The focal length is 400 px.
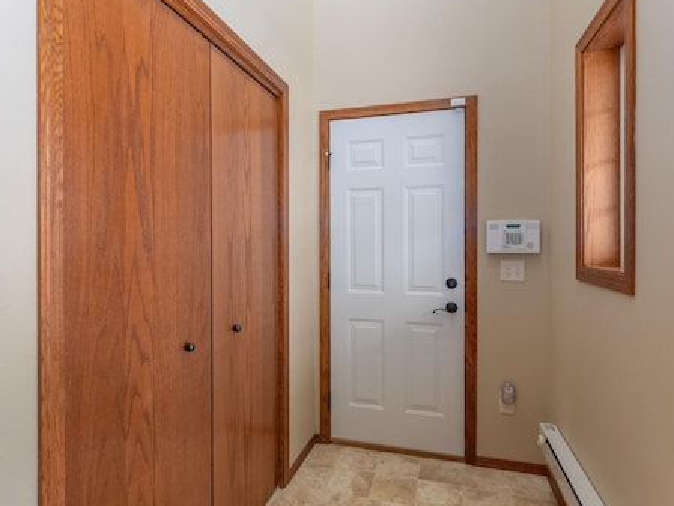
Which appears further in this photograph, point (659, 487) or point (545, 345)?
point (545, 345)

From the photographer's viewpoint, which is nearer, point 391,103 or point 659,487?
point 659,487

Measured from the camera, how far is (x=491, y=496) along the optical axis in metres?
2.06

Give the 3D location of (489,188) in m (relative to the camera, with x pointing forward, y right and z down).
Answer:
(2.35, 0.88, -0.37)

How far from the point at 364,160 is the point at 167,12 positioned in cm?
147

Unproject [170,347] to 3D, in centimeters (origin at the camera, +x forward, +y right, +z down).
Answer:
(126, -54, 30)

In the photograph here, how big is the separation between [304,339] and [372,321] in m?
0.45

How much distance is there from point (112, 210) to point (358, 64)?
201 centimetres

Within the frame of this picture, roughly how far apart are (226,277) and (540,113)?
1962 mm

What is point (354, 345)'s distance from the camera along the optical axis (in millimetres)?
2560

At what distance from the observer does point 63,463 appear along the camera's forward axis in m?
0.88

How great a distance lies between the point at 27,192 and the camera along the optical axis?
81 cm

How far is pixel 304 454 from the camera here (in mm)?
2385

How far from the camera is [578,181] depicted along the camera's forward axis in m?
1.84

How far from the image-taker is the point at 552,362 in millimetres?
2263

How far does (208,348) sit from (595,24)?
2.00 metres

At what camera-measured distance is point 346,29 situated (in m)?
2.59

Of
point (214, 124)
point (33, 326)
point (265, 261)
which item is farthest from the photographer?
point (265, 261)

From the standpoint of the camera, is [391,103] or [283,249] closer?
[283,249]

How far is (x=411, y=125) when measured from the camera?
2.46 metres

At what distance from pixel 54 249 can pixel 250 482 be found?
1.42m

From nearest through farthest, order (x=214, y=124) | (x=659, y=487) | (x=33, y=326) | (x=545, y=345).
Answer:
(x=33, y=326) < (x=659, y=487) < (x=214, y=124) < (x=545, y=345)

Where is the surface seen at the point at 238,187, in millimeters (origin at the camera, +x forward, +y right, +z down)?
(1692, -423, -279)
